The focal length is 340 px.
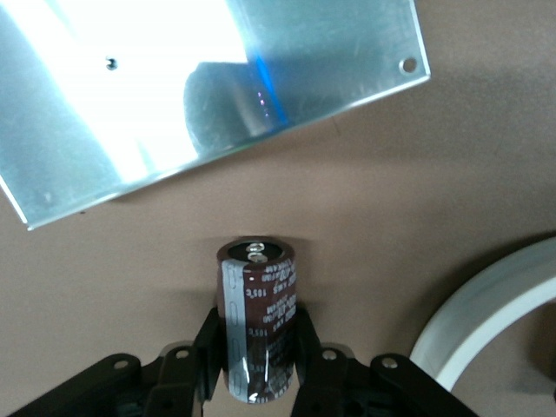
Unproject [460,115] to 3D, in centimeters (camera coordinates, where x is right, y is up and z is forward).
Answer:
(6.7, 3.6, 12.5)

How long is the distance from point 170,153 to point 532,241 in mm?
145

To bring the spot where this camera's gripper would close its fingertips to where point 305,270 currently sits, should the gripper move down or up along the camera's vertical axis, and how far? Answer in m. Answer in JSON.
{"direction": "up", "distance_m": 0.037}

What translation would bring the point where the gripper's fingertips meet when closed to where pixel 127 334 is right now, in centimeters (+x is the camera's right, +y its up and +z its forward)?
(-6.5, 0.2, 0.0)

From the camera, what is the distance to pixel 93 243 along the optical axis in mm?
151

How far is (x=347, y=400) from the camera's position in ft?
0.348

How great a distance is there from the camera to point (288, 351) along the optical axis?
13.8cm

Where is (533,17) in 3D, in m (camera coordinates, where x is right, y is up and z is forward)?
(0.086, 0.066, 0.115)

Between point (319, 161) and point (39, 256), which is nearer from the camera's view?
point (319, 161)

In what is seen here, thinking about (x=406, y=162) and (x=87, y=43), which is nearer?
(x=87, y=43)

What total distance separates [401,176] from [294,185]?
4.3cm

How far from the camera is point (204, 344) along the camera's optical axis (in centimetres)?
12.6

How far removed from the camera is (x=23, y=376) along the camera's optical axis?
17.6 centimetres

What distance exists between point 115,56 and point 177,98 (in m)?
0.019

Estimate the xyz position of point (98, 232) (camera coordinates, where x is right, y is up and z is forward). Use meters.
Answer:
(-0.081, -0.009, 0.149)

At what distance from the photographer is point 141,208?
0.144 m

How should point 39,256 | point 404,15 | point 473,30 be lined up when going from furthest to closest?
point 39,256
point 473,30
point 404,15

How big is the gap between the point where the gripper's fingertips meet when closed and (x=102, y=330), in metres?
0.078

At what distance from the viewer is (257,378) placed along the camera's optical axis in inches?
5.20

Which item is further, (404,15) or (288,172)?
(288,172)

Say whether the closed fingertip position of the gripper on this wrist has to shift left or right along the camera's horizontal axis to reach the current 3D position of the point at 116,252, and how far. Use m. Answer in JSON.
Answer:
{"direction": "left", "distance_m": 0.064}

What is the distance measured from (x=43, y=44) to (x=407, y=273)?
5.87 inches

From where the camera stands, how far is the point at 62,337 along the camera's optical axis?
167mm

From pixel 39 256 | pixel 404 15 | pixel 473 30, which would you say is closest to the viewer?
pixel 404 15

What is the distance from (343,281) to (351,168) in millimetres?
50

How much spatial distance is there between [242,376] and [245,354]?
0.011 meters

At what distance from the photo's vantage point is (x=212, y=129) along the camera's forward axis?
95mm
